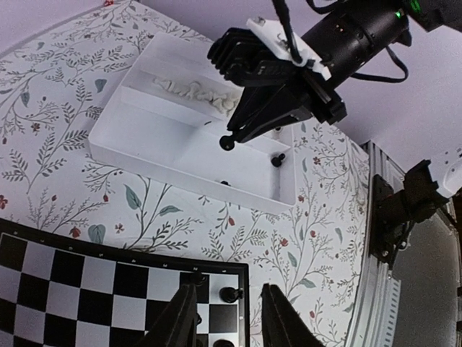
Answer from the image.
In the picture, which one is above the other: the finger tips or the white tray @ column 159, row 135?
the white tray @ column 159, row 135
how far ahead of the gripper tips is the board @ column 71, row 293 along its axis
approx. 4.7 centimeters
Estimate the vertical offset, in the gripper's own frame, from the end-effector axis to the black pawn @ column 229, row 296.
13.0 centimeters down
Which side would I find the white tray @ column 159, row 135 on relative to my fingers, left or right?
left
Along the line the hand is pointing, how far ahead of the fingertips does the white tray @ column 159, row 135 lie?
approx. 24.3 centimeters
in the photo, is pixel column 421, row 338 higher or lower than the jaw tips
lower
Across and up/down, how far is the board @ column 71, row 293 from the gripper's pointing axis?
14.6 centimeters left, 9.1 centimeters down
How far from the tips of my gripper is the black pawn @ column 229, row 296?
approx. 15.8 centimeters
